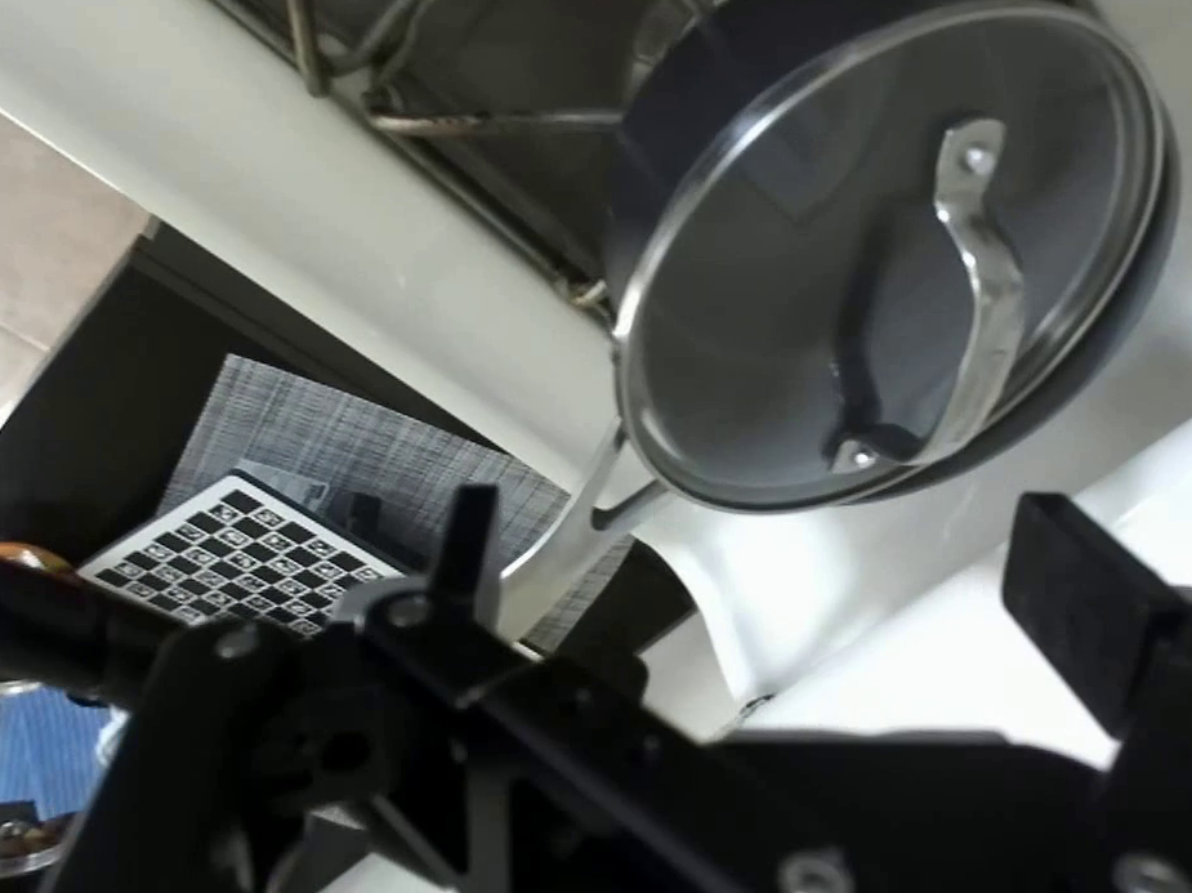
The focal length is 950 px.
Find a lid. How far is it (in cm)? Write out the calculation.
Location: (888, 253)
Endpoints: (639, 454), (1126, 53)
Size in pixels = sqrt((1126 - 639)^2 + (454 - 53)^2) = 631 px
Physical size: about 16.3 cm
Distance = focal length * physical size / size in pixels = 950 * 16.3 / 631 = 24.5 cm
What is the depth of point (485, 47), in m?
0.34
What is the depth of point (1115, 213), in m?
0.28
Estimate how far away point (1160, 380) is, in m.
0.40
